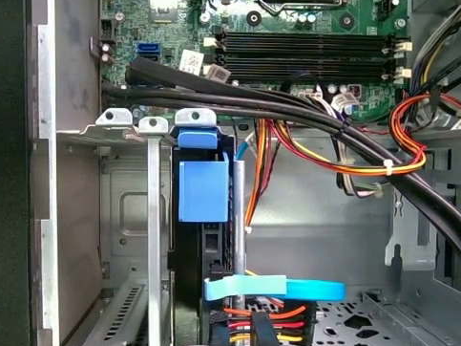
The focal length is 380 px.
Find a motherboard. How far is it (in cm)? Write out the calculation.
Location: (264, 12)
Edge pixels: (101, 32), (406, 32)
Size in pixels = 406 − 101 = 305 px
Real size ≈ 24.3 cm
Distance = focal length × real size / size in pixels = 380 × 24.3 / 305 = 30.3 cm
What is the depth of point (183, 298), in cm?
16.7
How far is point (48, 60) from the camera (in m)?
0.15
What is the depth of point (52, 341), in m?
0.16
